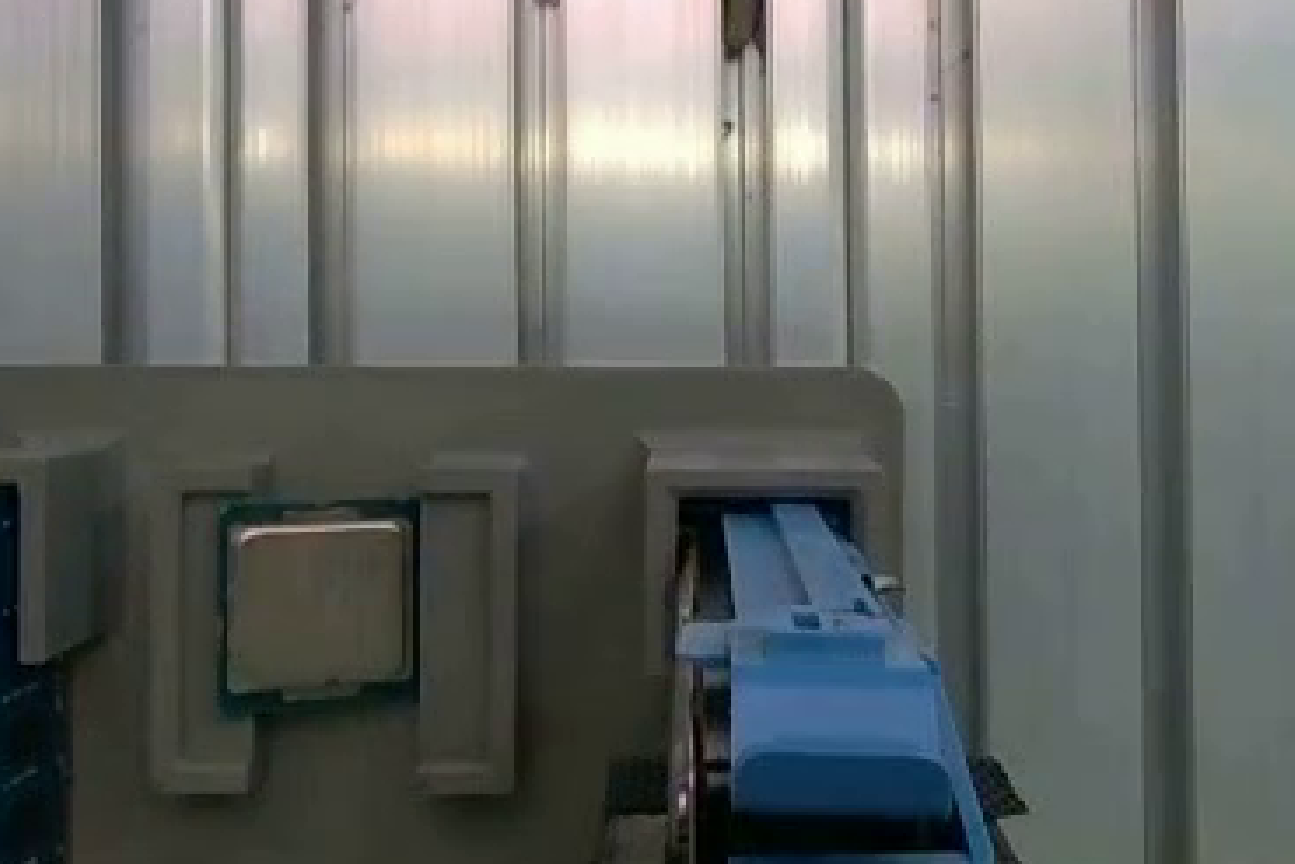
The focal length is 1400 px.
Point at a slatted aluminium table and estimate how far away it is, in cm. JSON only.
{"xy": [1244, 309], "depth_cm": 27.0}
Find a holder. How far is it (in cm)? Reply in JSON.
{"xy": [582, 428], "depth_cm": 25.7}
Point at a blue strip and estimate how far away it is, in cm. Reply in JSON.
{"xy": [22, 834], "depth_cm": 24.0}
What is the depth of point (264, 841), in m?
0.25
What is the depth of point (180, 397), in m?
0.26
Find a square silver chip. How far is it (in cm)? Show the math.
Location: (323, 603)
Opposite edges: (225, 606), (411, 606)
Span in pixels = 411 - 225 = 186 px
Real span: about 3.2 cm
Distance = focal length * real span / span in pixels = 1400 * 3.2 / 186 = 24.1 cm
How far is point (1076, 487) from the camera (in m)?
0.27
